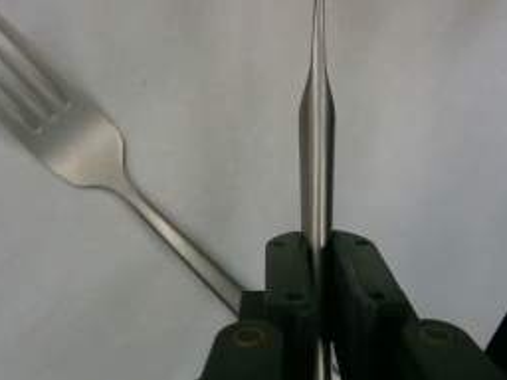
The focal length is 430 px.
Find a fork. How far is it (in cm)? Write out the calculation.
Pixel: (52, 115)
Edge pixels: (54, 171), (106, 117)
Apparent size = √((106 - 54)² + (171 - 117)²) = 75 px
Actual size ≈ 2.3 cm
Depth = focal length · actual size / apparent size = 430 · 2.3 / 75 = 13.2 cm
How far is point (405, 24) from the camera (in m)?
0.149
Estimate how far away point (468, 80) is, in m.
0.151
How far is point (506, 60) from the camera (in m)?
0.153
